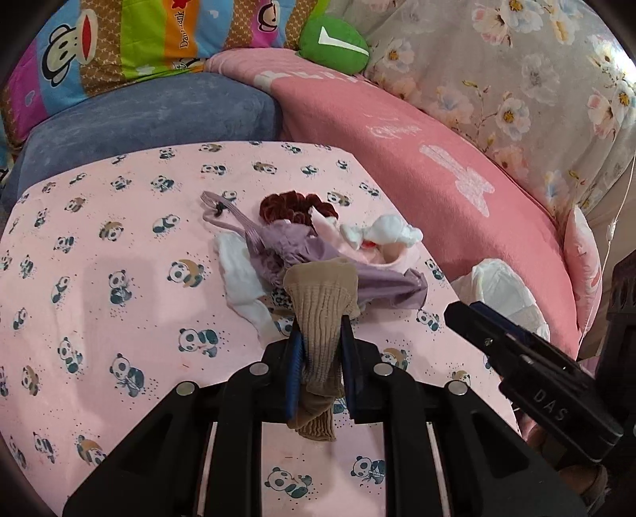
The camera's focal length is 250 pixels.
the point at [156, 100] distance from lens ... 40 centimetres
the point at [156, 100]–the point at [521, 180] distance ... 130 centimetres
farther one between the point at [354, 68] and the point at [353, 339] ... the point at [354, 68]
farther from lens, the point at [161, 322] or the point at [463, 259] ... the point at [463, 259]
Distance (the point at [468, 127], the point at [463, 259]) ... 74 centimetres
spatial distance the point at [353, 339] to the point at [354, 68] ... 122 centimetres
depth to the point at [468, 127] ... 79 centimetres
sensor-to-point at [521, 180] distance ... 74 centimetres
